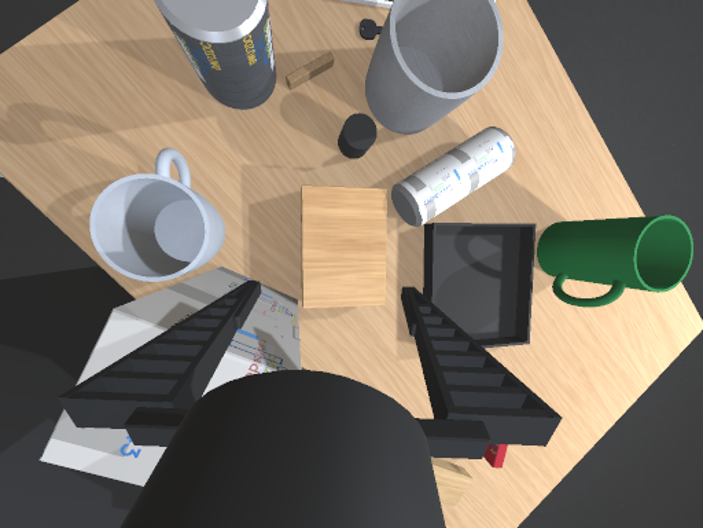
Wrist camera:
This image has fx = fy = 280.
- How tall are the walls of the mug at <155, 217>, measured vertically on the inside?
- approximately 8 cm
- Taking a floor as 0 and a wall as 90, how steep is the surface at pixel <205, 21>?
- approximately 0 deg
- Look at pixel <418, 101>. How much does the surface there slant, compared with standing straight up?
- approximately 1 deg
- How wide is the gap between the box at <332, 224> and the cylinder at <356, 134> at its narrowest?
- approximately 4 cm
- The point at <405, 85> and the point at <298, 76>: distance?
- approximately 12 cm
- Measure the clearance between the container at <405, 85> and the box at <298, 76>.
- approximately 4 cm
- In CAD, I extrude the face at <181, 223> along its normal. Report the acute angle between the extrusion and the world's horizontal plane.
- approximately 90 deg
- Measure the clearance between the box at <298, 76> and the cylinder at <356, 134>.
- approximately 6 cm
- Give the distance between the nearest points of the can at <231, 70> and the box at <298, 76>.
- approximately 1 cm
